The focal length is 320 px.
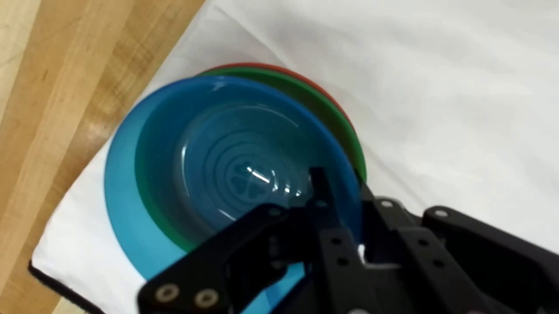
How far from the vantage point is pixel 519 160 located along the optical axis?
20.5 centimetres

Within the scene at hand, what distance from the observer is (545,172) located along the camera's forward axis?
8.11 inches

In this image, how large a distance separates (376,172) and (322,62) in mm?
82

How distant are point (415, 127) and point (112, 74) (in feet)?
0.69

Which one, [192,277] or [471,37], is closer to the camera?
[192,277]

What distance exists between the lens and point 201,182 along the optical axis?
0.20m

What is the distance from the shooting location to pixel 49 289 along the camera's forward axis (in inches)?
12.65

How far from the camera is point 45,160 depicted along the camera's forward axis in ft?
0.85

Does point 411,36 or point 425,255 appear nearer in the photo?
point 425,255

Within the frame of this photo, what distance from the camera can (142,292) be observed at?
80 millimetres

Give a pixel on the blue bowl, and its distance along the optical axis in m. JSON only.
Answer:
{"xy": [236, 144], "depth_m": 0.198}

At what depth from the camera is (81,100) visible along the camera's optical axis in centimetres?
23.5

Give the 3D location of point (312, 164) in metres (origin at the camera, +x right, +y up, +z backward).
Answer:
(0.020, -0.004, -0.189)

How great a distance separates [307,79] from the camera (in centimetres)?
19.2

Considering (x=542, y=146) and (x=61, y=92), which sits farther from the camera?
(x=61, y=92)

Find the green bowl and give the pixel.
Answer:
(321,109)

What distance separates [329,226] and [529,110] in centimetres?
16.7

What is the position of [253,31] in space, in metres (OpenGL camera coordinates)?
(-0.016, 0.077, -0.196)

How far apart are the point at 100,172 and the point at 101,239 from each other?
0.06 m
